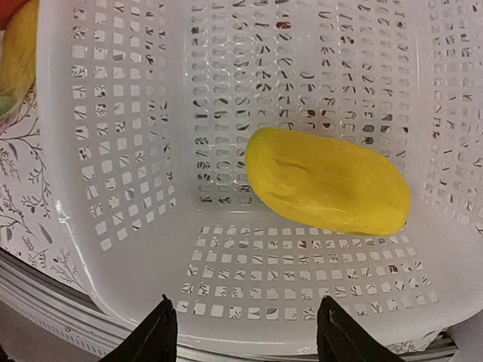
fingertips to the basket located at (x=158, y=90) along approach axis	11.4 cm
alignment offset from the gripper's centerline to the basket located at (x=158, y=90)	5.9 cm left and 7.3 cm up
